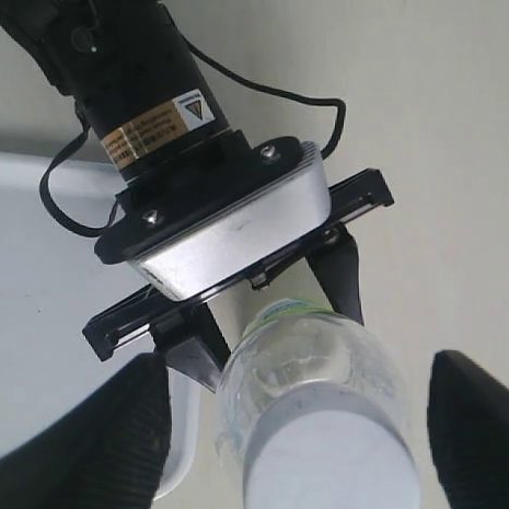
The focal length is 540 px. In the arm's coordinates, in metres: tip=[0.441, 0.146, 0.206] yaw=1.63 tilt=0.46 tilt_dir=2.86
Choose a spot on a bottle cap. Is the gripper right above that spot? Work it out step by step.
Bottle cap: pixel (330, 472)
Where the gripper would land: (299, 389)
Error right in the image ~ 0.005 m
Error up in the image ~ -0.015 m
Image right, in the arm's axes = (cos(yaw), sin(yaw)) = (cos(1.63), sin(1.63)) = (-0.059, 0.998)
Image up, in the arm's axes = (-sin(yaw), cos(yaw)) = (-0.998, -0.059)
Move = error right * image right + error up * image up = 0.005 * (-0.059, 0.998) + (-0.015) * (-0.998, -0.059) = (0.015, 0.006) m
New position = tip + move = (0.441, 0.146) + (0.015, 0.006) = (0.456, 0.152) m
Length of the move = sqrt(0.015**2 + 0.006**2) = 0.016 m
Lined up (within 0.02 m)? 0.016 < 0.02, so yes
